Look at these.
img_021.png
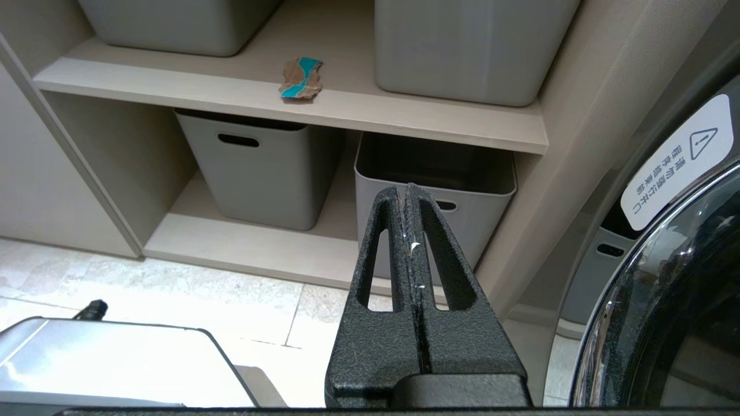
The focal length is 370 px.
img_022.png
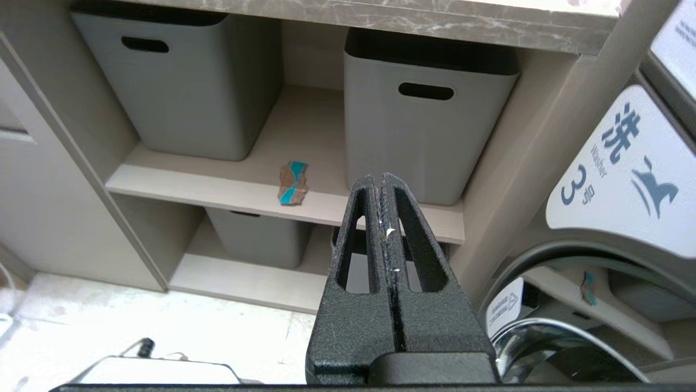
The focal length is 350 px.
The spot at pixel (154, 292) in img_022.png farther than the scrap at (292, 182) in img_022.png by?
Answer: Roughly 288 mm
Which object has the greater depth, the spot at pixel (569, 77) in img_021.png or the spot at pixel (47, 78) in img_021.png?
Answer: The spot at pixel (47, 78) in img_021.png
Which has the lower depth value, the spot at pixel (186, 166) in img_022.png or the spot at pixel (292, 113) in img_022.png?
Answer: The spot at pixel (186, 166) in img_022.png
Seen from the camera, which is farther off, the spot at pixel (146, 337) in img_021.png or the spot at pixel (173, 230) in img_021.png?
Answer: The spot at pixel (173, 230) in img_021.png
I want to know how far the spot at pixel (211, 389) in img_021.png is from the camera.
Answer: Roughly 454 mm
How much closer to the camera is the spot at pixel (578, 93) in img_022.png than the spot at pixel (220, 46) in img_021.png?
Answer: 206 mm
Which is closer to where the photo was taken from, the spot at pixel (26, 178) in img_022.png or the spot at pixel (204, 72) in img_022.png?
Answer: The spot at pixel (204, 72) in img_022.png
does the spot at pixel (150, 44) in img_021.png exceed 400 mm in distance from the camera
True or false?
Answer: True
